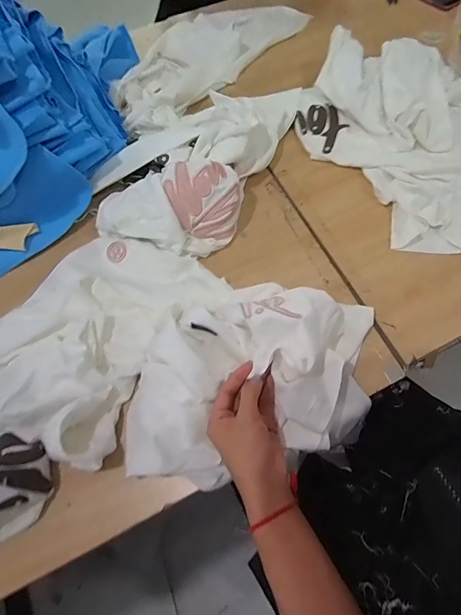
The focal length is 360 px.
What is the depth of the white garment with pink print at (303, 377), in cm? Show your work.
Edges: (129, 405), (370, 405)
Physical size ≈ 34.3 cm
Apparent size = 370 - 129 = 241 px
Depth = focal length * physical size / apparent size = 360 * 34.3 / 241 = 51.2 cm
